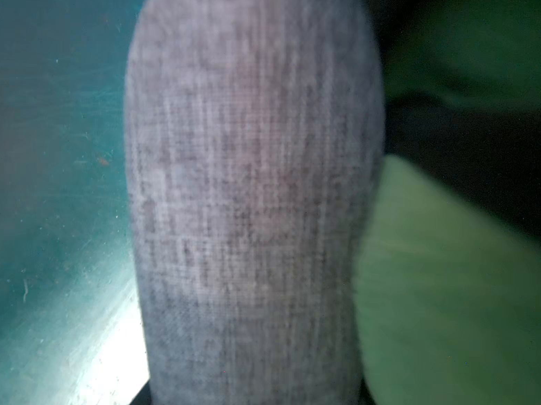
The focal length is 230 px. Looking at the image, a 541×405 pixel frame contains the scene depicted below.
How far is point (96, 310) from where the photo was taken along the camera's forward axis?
0.174m

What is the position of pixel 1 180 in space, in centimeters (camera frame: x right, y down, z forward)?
(-18.3, -1.4, 14.6)

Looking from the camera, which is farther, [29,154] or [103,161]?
[103,161]

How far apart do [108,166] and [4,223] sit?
0.078 meters

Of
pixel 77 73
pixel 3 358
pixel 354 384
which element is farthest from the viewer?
pixel 77 73

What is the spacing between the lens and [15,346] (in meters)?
0.137

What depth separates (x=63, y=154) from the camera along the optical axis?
175mm

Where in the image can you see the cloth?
(466, 302)

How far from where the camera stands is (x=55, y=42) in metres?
0.184

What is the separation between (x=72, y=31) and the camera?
19.5cm

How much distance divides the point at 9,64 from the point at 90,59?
56 mm

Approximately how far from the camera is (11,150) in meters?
0.153

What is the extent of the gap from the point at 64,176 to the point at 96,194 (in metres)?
0.024

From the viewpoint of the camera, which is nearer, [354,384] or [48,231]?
[354,384]

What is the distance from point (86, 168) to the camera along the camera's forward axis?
0.185 meters

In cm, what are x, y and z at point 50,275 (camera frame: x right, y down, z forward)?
(-16.2, 5.0, 15.6)

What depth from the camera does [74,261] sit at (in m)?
0.169

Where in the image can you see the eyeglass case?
[249,212]
